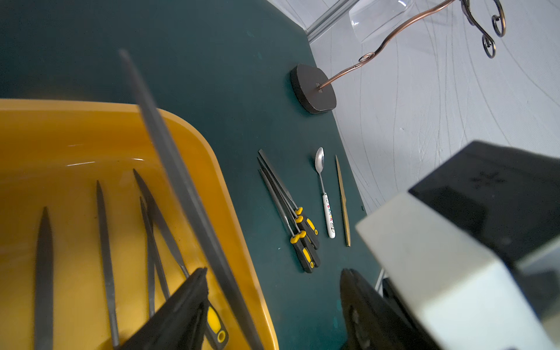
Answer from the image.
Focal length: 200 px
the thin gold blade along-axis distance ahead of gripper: 32.1 centimeters.
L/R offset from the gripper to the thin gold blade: 15.8 centimeters to the right.
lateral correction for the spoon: 9.9 centimeters to the right.
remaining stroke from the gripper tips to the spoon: 26.6 centimeters.
